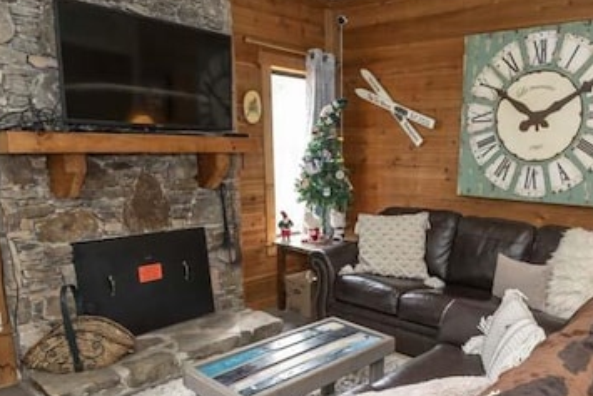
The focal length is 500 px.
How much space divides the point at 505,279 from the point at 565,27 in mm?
1758

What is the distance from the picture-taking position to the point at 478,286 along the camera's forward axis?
3.30m

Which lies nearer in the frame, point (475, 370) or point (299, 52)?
point (475, 370)

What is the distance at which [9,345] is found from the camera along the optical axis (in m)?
3.19

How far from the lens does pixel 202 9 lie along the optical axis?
392cm

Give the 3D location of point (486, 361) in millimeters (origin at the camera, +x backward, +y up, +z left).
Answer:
(-1888, -661, -769)

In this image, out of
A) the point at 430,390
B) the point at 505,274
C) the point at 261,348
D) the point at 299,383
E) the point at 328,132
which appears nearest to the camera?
the point at 430,390

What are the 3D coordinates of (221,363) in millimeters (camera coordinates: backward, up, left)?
(-2267, -741, 323)

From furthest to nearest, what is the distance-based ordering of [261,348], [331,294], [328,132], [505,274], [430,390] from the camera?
[328,132]
[331,294]
[505,274]
[261,348]
[430,390]

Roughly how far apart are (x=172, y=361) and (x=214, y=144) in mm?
1457

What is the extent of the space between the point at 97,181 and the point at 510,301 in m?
2.66

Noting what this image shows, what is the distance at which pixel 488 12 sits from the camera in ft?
12.2

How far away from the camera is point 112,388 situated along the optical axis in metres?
2.94

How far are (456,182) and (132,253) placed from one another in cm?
244

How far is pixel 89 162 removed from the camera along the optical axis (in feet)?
11.4

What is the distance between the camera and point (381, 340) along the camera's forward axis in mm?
2452

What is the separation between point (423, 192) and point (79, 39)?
2.62 metres

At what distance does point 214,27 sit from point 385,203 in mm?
1947

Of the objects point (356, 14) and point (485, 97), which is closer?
point (485, 97)

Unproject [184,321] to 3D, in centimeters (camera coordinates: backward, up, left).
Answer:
(-373, -90, 78)

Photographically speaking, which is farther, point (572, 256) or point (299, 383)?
point (572, 256)

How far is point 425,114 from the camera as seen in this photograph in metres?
4.17

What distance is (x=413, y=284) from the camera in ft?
10.9
